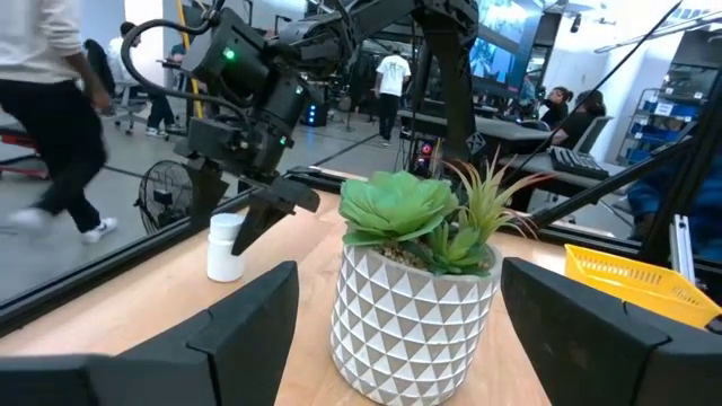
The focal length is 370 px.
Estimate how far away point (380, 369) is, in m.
0.279
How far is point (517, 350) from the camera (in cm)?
38.1
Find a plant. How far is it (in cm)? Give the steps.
Location: (397, 206)
Opposite edges: (340, 212), (456, 198)
Apparent size = sqrt((456 - 340)^2 + (212 - 198)^2) = 117 px
Actual size ≈ 9.4 cm
Depth = focal length * actual size / apparent size = 370 * 9.4 / 117 = 29.7 cm
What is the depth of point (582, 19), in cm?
380.5
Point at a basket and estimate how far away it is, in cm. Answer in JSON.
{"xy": [678, 306], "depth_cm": 43.1}
